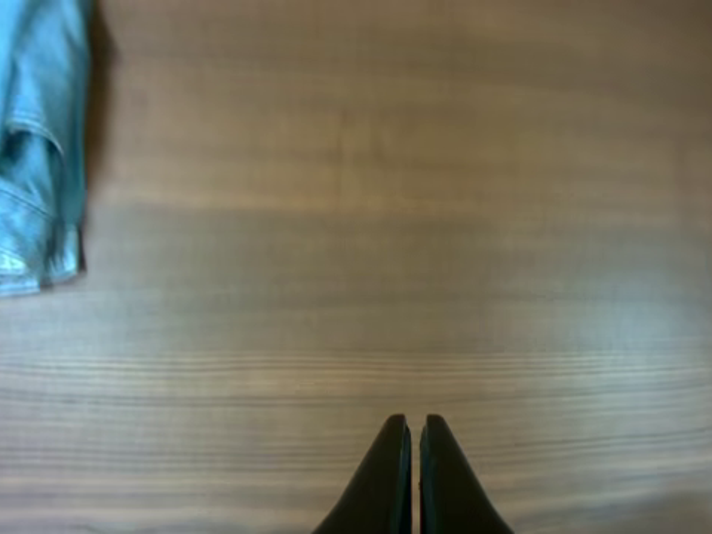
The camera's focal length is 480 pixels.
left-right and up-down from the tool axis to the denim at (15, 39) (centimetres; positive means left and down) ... 29, -7
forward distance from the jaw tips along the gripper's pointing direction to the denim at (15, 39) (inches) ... 12
